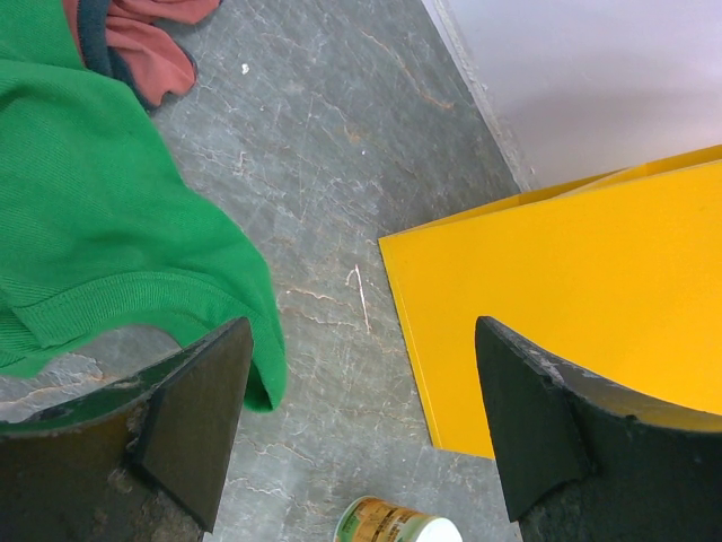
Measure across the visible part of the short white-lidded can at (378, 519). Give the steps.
True size ≈ 9.4 cm
Opposite edges: (341, 519), (448, 519)
Size in the image = 448 - 341 = 107 px
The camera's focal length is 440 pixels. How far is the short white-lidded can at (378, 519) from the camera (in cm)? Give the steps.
Depth = focal length * true size / size in the image = 440 * 9.4 / 107 = 38.7 cm
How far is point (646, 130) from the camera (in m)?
0.586
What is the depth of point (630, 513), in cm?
6.5
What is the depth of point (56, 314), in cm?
21.1
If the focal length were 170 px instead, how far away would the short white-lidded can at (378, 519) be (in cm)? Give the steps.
Depth = focal length * true size / size in the image = 170 * 9.4 / 107 = 14.9 cm
